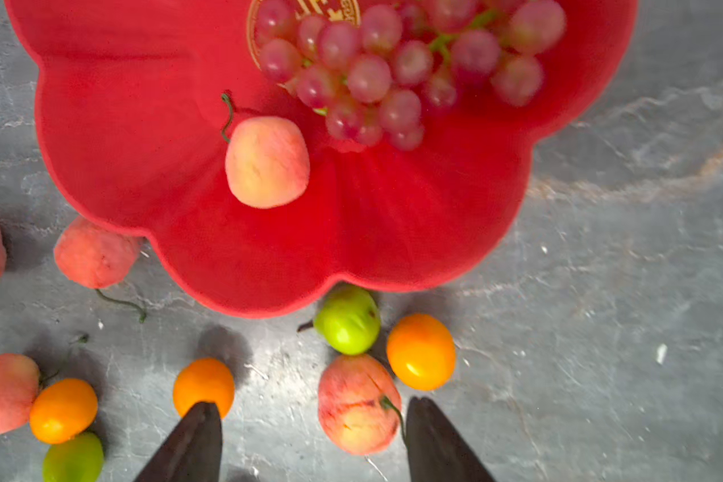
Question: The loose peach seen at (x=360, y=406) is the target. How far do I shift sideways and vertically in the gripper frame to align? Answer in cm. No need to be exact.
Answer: 2 centimeters right, then 7 centimeters down

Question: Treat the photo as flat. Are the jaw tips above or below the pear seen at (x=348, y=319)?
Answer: below

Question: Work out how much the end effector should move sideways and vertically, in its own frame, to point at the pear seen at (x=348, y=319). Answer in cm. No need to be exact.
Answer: 2 centimeters right, then 4 centimeters down

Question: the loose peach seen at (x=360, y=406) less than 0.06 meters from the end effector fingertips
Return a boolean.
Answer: false

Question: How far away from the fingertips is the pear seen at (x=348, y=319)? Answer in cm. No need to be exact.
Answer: 9 centimeters

